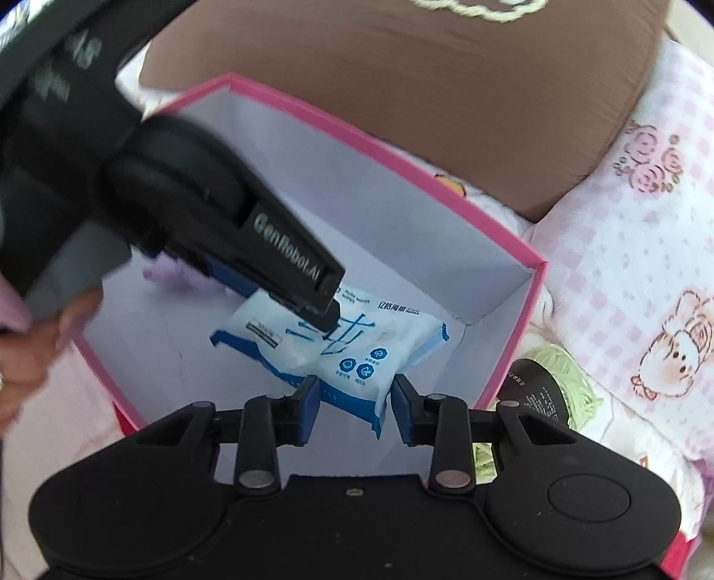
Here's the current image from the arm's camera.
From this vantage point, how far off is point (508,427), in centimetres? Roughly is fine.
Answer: 7
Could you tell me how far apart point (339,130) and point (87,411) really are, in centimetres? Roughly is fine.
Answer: 29
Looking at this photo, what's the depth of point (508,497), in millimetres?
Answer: 48
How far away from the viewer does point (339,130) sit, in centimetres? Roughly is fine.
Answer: 21
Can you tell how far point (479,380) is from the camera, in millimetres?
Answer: 167
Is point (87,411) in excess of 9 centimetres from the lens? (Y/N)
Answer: Y
